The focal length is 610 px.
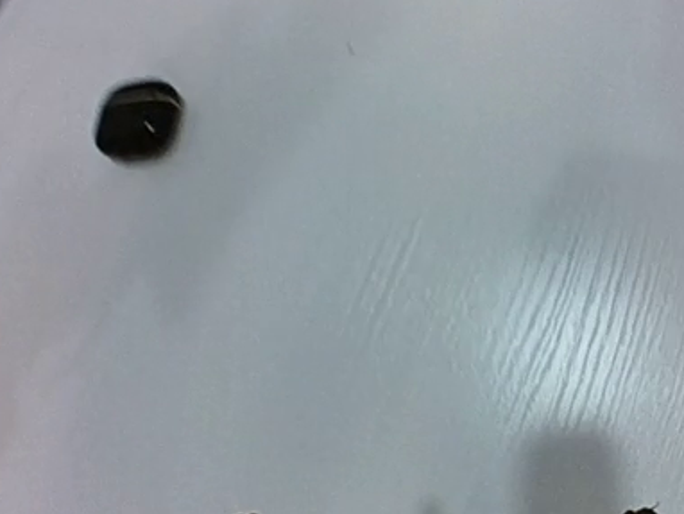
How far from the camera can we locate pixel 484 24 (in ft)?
0.936

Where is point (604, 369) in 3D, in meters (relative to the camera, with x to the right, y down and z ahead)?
(0.104, 0.046, 0.226)

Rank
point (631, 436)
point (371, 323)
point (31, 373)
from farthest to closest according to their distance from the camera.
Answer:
point (31, 373), point (371, 323), point (631, 436)

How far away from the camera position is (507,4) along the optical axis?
0.284 metres

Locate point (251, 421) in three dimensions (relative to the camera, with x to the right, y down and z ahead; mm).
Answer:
(-43, 76, 275)

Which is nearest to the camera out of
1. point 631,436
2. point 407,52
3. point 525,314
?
point 631,436

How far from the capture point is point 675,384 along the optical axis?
0.214m

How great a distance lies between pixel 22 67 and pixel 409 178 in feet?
1.091

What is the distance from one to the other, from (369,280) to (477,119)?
8.9 cm

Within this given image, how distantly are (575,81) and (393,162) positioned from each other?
94 mm

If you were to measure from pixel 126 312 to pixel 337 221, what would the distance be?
128 mm

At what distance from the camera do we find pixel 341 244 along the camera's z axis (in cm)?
28.2

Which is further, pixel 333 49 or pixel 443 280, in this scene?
pixel 333 49

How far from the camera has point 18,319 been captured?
0.348 metres

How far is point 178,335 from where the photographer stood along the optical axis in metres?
0.301

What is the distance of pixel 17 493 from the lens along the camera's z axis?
1.042ft

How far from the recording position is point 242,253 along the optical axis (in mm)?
299

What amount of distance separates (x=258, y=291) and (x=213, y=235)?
4.1cm

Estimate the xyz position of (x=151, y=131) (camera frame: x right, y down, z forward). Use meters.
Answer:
(-0.107, -0.068, 0.324)

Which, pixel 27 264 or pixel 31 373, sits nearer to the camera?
pixel 31 373

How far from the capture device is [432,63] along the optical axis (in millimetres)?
289

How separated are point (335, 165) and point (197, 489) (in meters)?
0.170

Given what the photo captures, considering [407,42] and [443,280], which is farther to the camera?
[407,42]
